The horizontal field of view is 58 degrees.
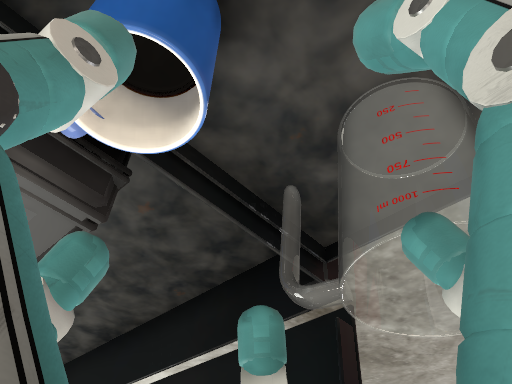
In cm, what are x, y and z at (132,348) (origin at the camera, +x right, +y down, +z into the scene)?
(-19.3, 24.5, 71.8)

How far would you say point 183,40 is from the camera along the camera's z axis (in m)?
0.228

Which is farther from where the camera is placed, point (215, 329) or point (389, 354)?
point (389, 354)

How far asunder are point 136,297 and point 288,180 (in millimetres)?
379

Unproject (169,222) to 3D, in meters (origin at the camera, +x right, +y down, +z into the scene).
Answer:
(-0.104, 0.037, 0.553)

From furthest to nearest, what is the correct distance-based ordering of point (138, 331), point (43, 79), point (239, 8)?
1. point (138, 331)
2. point (239, 8)
3. point (43, 79)

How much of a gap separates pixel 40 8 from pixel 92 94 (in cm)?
26.7

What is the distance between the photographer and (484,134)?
0.059 m

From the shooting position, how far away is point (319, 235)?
46.5cm

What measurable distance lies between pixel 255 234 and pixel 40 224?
18.0cm

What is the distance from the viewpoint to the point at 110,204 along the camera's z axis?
380 millimetres

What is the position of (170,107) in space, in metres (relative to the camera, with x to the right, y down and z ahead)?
(-0.054, -0.054, 0.292)

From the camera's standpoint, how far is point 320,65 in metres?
0.328

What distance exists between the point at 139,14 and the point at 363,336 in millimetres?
2659

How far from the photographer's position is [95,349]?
808mm

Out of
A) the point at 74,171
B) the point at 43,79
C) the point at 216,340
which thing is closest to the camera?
the point at 43,79

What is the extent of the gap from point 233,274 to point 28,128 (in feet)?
1.860

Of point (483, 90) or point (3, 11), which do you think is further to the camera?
point (3, 11)

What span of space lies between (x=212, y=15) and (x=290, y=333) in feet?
1.173

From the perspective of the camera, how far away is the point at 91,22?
9.9 cm

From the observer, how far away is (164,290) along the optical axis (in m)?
0.664

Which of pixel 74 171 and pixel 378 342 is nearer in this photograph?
pixel 74 171

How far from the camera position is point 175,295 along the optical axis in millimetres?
672
